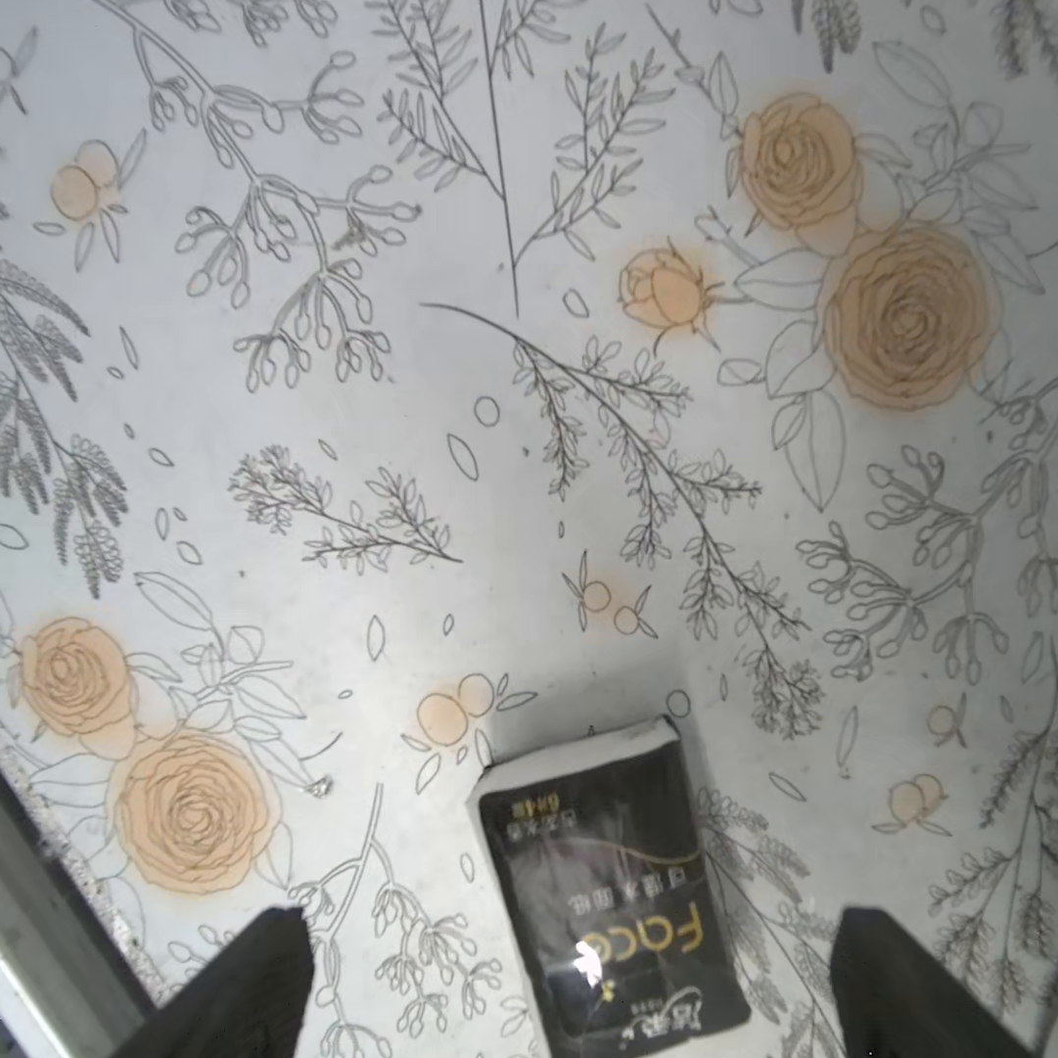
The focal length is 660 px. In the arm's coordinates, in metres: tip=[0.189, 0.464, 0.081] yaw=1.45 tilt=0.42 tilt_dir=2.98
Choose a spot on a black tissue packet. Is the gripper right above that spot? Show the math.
Black tissue packet: pixel (612, 899)
Going straight down, the gripper lands at: (571, 821)
Error right in the picture: about 0.008 m
Error up in the picture: about -0.015 m
Picture right, in the arm's axes = (cos(yaw), sin(yaw)) = (cos(1.45), sin(1.45)) = (0.121, 0.993)
Picture up, in the arm's axes = (-sin(yaw), cos(yaw)) = (-0.993, 0.121)
Move = error right * picture right + error up * picture up = 0.008 * (0.121, 0.993) + (-0.015) * (-0.993, 0.121) = (0.016, 0.006) m
Goal = tip + move = (0.189, 0.464) + (0.016, 0.006) = (0.205, 0.470) m
Length of the move = sqrt(0.016^2 + 0.006^2) = 0.017 m
Lined up (within 0.02 m)? 0.017 < 0.02, so yes
